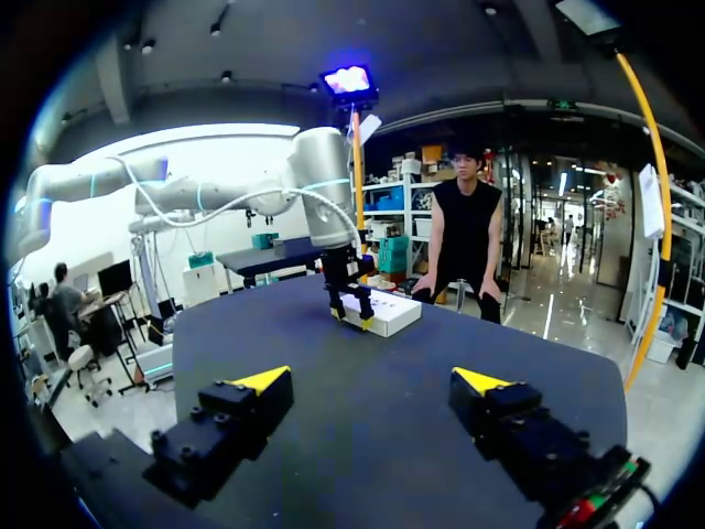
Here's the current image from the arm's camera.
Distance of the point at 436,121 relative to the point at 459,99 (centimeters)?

64 centimeters

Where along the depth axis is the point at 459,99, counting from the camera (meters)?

2.17 meters

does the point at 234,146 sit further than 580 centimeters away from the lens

no

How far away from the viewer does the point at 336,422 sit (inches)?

11 inches

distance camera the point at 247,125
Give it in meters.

2.33 meters

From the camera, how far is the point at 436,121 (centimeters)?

279 centimeters

